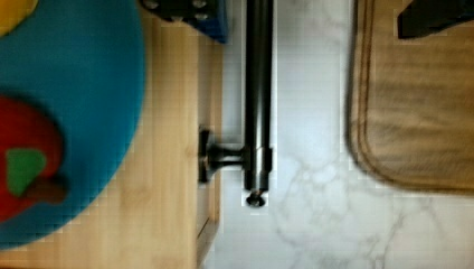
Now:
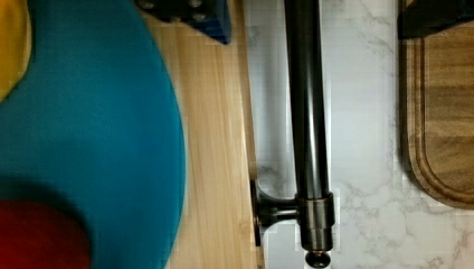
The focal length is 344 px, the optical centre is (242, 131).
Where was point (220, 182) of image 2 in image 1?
[175, 112]
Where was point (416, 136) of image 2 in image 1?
[359, 121]
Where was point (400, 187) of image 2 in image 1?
[346, 168]
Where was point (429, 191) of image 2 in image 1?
[369, 172]
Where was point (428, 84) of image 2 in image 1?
[373, 79]
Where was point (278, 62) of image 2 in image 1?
hidden
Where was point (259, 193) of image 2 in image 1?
[210, 141]
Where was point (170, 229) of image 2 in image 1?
[129, 136]
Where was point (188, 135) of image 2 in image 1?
[155, 72]
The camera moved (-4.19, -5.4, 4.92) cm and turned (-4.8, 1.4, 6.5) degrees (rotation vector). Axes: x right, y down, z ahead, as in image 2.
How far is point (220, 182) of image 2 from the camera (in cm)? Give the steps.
In image 1: (175, 112)
Lens distortion: small
Corrected for the turn = (175, 112) rotated by (4.8, -1.4, -6.5) degrees = (162, 91)
Parallax in y = 91 − 182 = -91 px
Pixels from centre = 91 − 131 = -40 px
Depth = (focal length × move down − pixels from centre × move ahead) ÷ parallax = (344 × (-5.4) − (-40) × 4.92) ÷ (-91) = (-1857.6 − (-196.8)) ÷ (-91) = -1660.8 ÷ (-91) = 18.3 cm
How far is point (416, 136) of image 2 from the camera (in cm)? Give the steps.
In image 1: (359, 121)
Lens distortion: small
Corrected for the turn = (359, 121) rotated by (4.8, -1.4, -6.5) degrees = (347, 80)
Parallax in x = 347 − 416 = -69 px
Pixels from centre = 347 − 242 = 105 px
Depth = (focal length × move right − pixels from centre × move ahead) ÷ parallax = (344 × (-4.19) − 105 × 4.92) ÷ (-69) = (-1441.36 − 516.6) ÷ (-69) = -1957.96 ÷ (-69) = 28.4 cm
